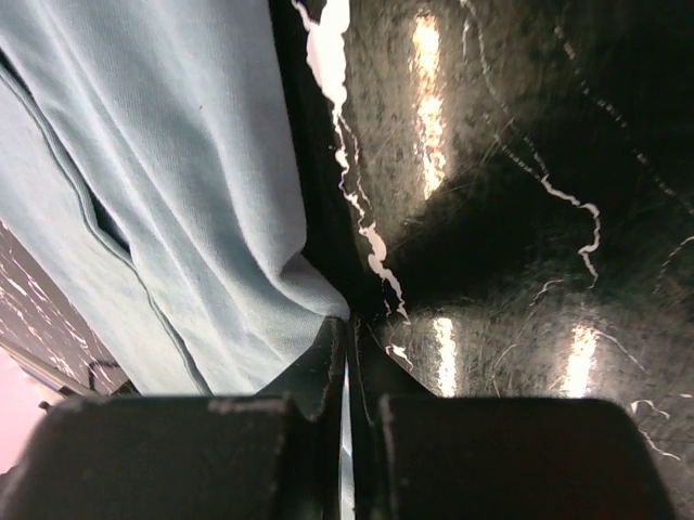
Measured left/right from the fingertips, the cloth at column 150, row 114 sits 60 mm to the left.
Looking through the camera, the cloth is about 130 mm away.
